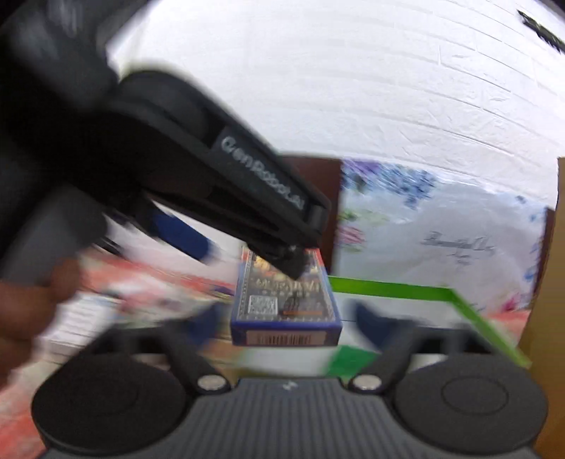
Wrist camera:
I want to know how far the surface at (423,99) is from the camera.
Approximately 15.3 inches.

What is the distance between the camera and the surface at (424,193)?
Approximately 15.8 inches.

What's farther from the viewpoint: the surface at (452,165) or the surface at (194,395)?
The surface at (452,165).

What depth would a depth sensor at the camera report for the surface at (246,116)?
Approximately 17.1 inches.

